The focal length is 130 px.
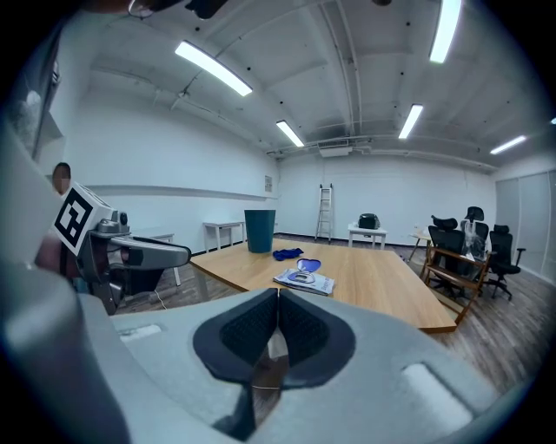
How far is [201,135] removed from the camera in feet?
7.358

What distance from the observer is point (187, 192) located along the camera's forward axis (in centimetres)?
223.8

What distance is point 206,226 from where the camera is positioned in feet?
8.737

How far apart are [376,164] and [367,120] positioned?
1.305 metres

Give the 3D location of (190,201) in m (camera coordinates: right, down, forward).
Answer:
(-1.788, -0.424, 2.327)

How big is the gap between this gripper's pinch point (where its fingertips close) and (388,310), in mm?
427

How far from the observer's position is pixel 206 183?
2550mm

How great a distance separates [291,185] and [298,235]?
72.86 inches

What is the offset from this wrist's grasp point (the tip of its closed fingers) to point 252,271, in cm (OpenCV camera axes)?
(-12.0, 17.6, 47.5)

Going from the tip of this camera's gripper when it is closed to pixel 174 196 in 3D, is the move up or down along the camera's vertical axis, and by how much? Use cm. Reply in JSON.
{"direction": "up", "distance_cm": 54.2}

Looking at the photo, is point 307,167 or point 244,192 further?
point 307,167

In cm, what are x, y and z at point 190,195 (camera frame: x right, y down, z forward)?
(-178.5, -54.6, 231.2)

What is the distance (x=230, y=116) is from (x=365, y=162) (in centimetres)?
392.0

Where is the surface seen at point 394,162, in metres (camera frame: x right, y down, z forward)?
(3.407, -1.785, 2.943)

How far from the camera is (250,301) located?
0.265 ft

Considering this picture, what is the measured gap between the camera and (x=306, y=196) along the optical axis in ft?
14.539

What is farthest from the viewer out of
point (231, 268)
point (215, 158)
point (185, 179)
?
point (215, 158)

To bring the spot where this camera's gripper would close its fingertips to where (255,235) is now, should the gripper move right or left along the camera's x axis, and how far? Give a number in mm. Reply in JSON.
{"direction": "left", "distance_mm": 145}

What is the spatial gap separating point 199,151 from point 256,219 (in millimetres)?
2607

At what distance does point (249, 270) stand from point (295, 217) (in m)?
4.140

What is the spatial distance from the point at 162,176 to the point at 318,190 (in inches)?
163.04

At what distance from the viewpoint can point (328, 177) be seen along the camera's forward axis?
4.024 meters

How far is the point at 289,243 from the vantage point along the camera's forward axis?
1.106 m

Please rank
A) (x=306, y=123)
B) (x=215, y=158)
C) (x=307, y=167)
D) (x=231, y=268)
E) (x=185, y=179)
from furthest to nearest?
(x=307, y=167)
(x=306, y=123)
(x=215, y=158)
(x=185, y=179)
(x=231, y=268)

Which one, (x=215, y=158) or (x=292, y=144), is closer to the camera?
(x=215, y=158)

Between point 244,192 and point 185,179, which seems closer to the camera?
point 185,179

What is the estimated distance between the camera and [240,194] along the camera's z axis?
3423mm
